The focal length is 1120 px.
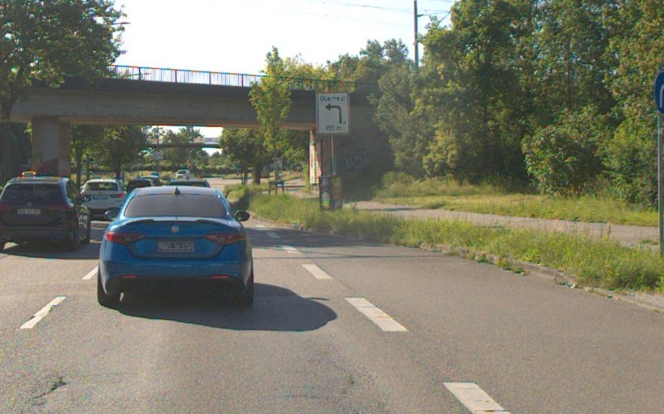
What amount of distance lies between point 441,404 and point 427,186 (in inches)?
1942

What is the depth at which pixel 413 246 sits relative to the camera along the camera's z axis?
2560 cm

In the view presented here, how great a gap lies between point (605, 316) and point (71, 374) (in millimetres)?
6695

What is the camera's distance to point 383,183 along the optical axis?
61.2 meters

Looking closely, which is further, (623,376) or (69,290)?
(69,290)

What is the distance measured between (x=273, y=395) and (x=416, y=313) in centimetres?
507

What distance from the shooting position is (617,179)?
31.3 m

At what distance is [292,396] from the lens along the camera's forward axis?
816 cm

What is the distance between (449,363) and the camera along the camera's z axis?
970 centimetres

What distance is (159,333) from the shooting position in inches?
436

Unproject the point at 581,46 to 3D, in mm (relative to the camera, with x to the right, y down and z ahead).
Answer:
(13644, -8467, 62951)

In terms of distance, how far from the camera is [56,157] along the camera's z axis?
5659 centimetres

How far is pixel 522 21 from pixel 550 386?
2030 inches

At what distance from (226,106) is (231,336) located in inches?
2112

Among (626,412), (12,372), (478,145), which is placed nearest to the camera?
(626,412)

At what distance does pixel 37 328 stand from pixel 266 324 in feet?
7.92

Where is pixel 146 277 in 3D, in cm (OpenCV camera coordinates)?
(-203, 73, 1221)

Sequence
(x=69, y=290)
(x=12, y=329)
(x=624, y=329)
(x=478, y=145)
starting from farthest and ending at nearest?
(x=478, y=145) → (x=69, y=290) → (x=624, y=329) → (x=12, y=329)

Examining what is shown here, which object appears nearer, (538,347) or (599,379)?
(599,379)

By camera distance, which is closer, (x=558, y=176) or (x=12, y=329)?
(x=12, y=329)

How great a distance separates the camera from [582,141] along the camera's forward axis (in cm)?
3495

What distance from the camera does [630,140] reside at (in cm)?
3083

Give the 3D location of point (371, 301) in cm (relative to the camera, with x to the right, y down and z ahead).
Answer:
(50, 114, 1428)
